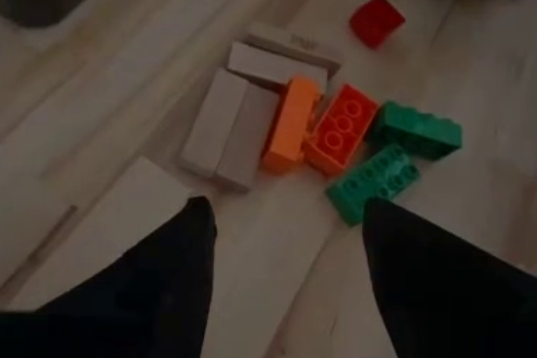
Q1. Suppose the orange brick @ (281, 160) and the small red cube brick @ (378, 18) trade spots. Would the orange brick @ (281, 160) then be the one farther left in the image?
[A] no
[B] yes
A1. [A]

Q2. If this photo were printed on thin paper and held up to a light, would the green brick @ (381, 176) look to the left or right of the plain tan wooden block @ (241, 160) when seen from the front?
[A] right
[B] left
A2. [A]

Q3. In a Ken Burns effect going from the small red cube brick @ (378, 18) to the plain tan wooden block @ (241, 160), does the view drift right or left?
[A] right
[B] left
A3. [B]

Q4. If the green brick @ (381, 176) were knocked straight sideways toward the closer of the photo's left and right edges, which edge would it head for, right or left?
[A] left
[B] right
A4. [B]

Q5. Scanning the photo from top to bottom, which of the green brick @ (381, 176) or the small red cube brick @ (378, 18) would you reach first?
[A] the green brick
[B] the small red cube brick
A5. [B]

